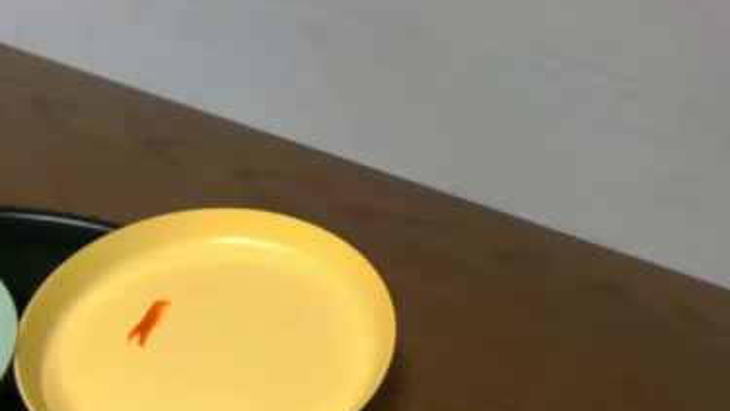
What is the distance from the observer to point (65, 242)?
1.280ft

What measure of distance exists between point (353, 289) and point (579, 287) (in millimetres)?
241

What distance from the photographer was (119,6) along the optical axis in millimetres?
642

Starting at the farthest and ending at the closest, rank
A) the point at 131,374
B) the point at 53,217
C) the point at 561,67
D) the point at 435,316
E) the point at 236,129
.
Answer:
1. the point at 236,129
2. the point at 561,67
3. the point at 435,316
4. the point at 53,217
5. the point at 131,374

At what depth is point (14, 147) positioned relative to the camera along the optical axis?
50.5 cm

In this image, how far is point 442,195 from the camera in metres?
0.613

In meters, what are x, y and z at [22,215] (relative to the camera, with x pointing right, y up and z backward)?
(-0.207, -0.006, -0.387)

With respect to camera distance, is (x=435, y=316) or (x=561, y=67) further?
(x=561, y=67)

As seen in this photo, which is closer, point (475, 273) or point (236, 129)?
point (475, 273)

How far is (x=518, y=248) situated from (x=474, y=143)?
0.109 metres

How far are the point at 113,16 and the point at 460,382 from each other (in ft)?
1.657

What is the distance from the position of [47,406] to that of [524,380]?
26.8 cm

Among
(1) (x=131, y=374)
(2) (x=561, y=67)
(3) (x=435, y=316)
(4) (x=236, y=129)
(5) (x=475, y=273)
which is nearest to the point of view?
(1) (x=131, y=374)

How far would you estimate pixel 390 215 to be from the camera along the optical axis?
54.8cm

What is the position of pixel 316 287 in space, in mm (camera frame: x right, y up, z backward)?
(-28, -48, -367)

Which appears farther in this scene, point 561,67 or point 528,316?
point 561,67

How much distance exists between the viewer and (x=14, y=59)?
0.663 meters

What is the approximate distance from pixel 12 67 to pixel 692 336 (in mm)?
672

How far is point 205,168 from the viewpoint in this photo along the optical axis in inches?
21.53

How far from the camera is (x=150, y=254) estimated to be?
1.209ft

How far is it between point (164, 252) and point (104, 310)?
2.02 inches

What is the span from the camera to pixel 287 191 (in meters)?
0.545

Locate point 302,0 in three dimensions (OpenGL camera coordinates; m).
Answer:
(-0.056, 0.185, -0.590)
